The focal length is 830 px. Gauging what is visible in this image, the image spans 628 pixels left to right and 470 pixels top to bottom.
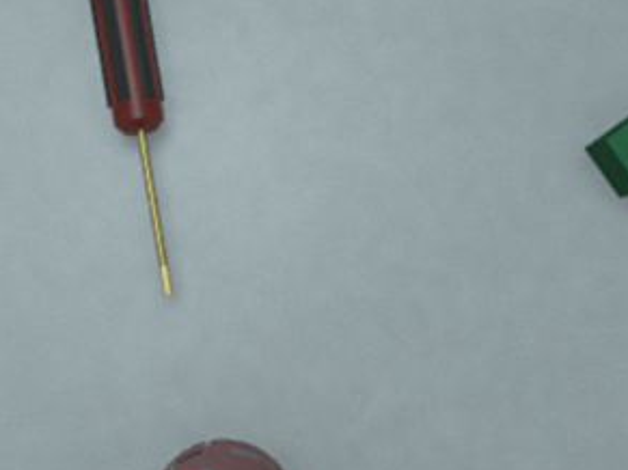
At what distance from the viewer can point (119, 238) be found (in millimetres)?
303

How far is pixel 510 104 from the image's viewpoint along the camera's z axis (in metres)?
0.324

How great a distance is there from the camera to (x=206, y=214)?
30.7cm

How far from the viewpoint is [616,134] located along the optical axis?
0.309m

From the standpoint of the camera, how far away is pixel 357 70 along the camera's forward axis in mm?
318

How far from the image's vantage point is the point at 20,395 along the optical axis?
29.5cm
